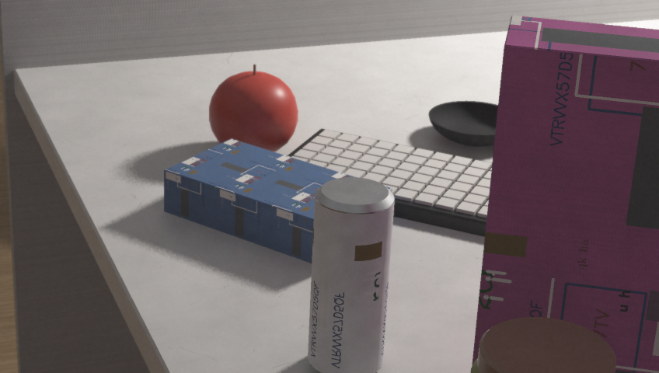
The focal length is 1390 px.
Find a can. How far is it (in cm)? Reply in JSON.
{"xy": [350, 275], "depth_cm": 91.8}
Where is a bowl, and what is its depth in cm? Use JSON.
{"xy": [465, 122], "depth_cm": 140.5}
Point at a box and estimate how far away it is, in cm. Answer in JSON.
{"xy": [249, 195], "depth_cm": 113.5}
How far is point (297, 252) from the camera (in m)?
1.120
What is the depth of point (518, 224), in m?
0.814
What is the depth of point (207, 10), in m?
1.559
